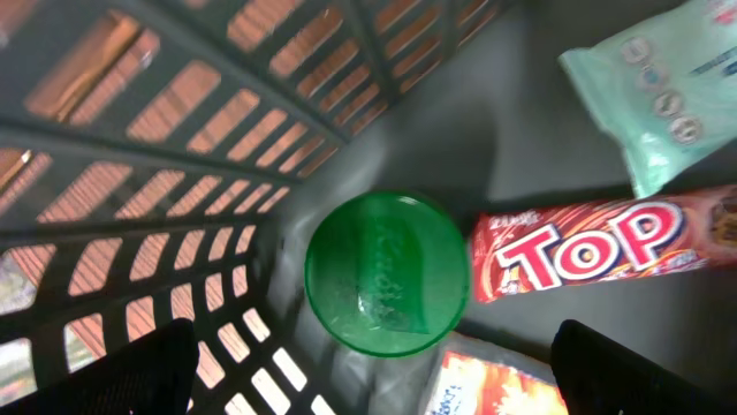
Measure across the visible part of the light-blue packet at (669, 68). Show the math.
Real span ≈ 7.3 cm
Opposite edges: (643, 22), (715, 149)
Span in the image = sqrt((715 - 643)^2 + (149 - 22)^2) = 146 px
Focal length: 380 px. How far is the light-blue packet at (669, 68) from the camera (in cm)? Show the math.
Depth = focal length * real span / span in the image = 380 * 7.3 / 146 = 19.0 cm
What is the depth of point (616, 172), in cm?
20.5
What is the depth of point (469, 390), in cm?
19.6
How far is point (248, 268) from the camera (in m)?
0.223
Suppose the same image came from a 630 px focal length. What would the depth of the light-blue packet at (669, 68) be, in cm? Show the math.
Depth = focal length * real span / span in the image = 630 * 7.3 / 146 = 31.5 cm
